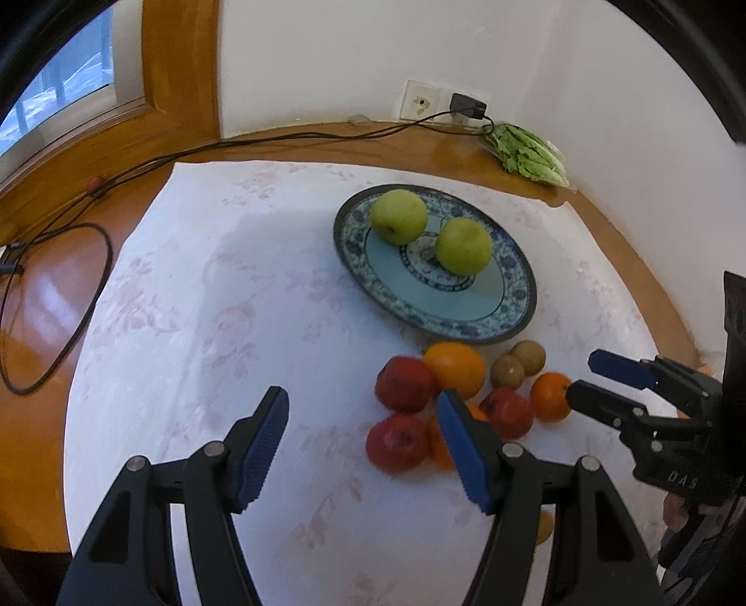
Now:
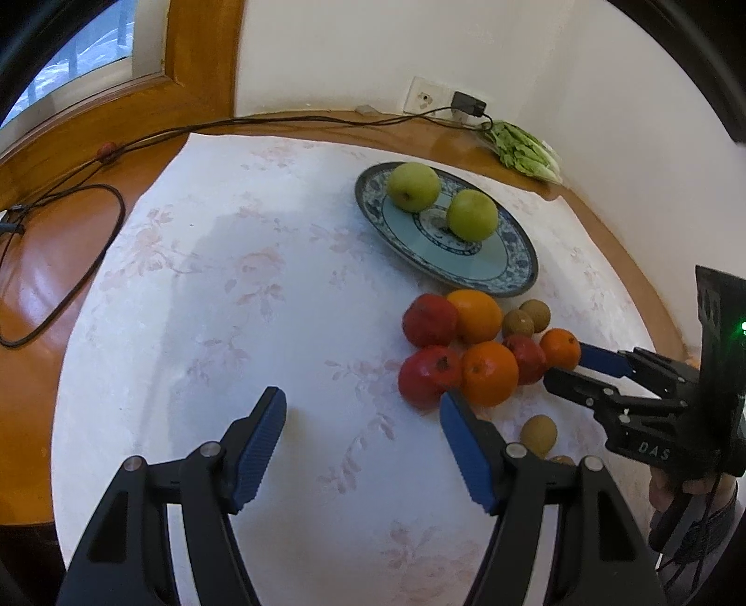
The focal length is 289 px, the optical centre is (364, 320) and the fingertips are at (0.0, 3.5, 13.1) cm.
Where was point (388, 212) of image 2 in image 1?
[371, 248]
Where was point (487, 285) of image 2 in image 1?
[477, 327]
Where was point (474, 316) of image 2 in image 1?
[453, 375]
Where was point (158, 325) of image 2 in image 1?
[142, 387]
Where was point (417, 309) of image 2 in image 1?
[389, 374]
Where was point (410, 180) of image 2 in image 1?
[392, 214]
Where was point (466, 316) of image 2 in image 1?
[444, 376]
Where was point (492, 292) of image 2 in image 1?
[480, 338]
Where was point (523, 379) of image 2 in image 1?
[505, 438]
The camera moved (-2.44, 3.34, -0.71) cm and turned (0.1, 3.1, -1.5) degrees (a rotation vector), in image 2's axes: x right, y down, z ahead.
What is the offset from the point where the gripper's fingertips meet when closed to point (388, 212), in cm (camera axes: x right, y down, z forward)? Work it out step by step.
In image 1: (371, 248)
Lens distortion: too large to triangulate
Depth by eye ≈ 22.5 cm
Right of the camera ≈ 2.0 cm
Down from the camera ≈ -8.8 cm
From the fingertips = (right, down, depth) - fingertips = (2.0, -8.8, 22.5) - (0.0, 3.5, 13.1) = (2.0, -12.3, 9.4) cm
Between the fingers? no
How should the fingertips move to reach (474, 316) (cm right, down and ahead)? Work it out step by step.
In image 1: (453, 375)
Lens distortion: small
Without the rotation = (453, 375) rotated by (-0.1, -3.1, 1.5) degrees = (435, 377)
Shift in y = 377 - 316 = 61 px
Pixels from centre = 377 - 320 = 57 px
Depth = (focal length · move down - pixels from centre · move ahead) / shift = (289 · 3.34 - 57 · (-0.71)) / 61 = (965.26 - (-40.47)) / 61 = 1005.73 / 61 = 16.5 cm
Right of the camera ≈ 6.7 cm
Down from the camera ≈ -0.2 cm
From the fingertips = (right, down, depth) - fingertips = (6.7, -0.2, 16.5) - (0.0, 3.5, 13.1) = (6.7, -3.7, 3.4) cm
Between the fingers? no
